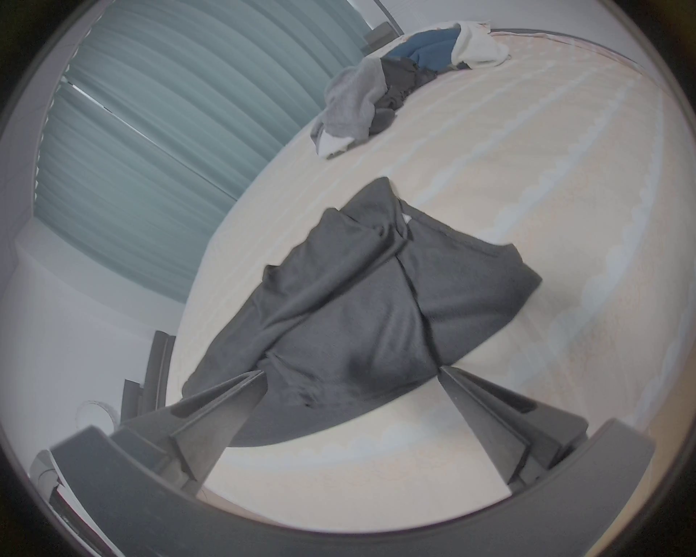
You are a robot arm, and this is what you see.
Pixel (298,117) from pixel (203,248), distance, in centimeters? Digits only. 145.8
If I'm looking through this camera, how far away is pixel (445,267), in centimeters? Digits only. 11.9
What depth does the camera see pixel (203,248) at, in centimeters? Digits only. 156.3
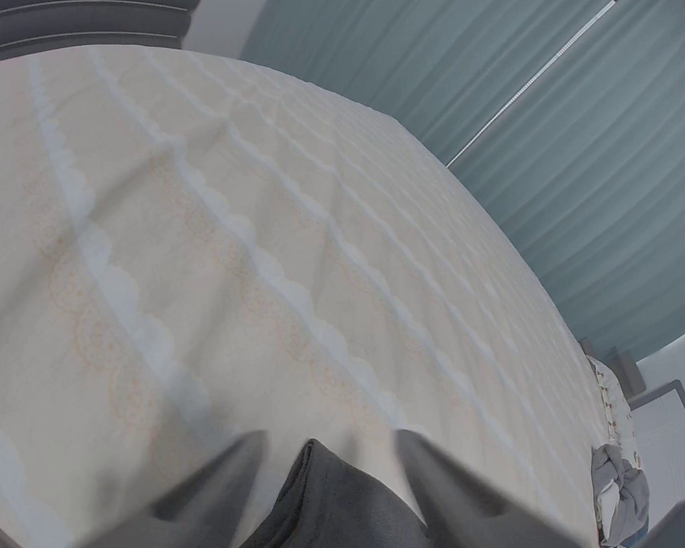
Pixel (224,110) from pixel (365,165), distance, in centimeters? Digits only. 19.8
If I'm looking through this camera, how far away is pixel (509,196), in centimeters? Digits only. 115.2
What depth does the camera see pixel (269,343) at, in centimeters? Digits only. 12.0
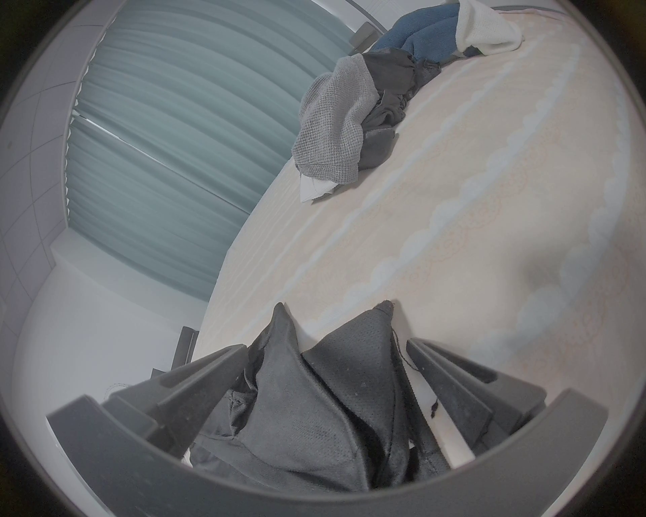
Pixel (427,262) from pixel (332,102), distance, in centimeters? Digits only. 18.9
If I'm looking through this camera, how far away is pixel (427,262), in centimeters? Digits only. 9.7
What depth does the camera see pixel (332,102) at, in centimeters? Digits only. 15.2
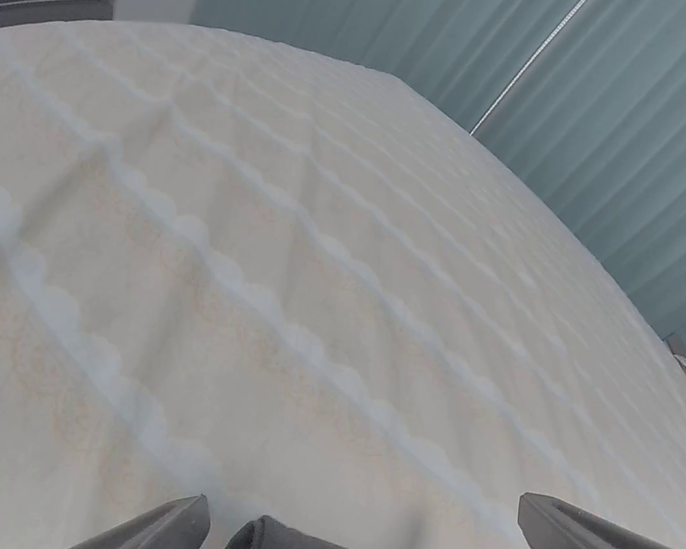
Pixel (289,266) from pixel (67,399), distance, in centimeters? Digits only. 12.9
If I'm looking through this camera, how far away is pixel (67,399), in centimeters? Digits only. 9.4
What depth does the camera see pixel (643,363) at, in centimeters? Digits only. 51.0
